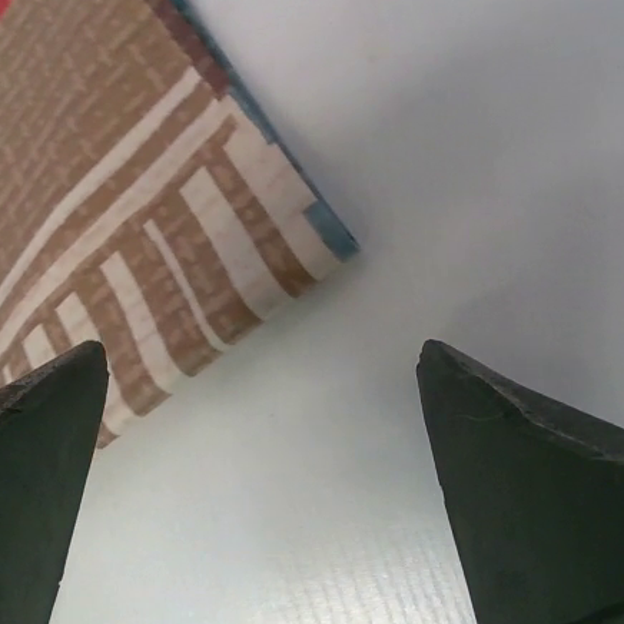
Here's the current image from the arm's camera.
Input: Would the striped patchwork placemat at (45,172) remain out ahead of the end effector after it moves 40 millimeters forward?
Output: yes
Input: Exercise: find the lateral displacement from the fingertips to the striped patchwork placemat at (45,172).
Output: left: 89 millimeters
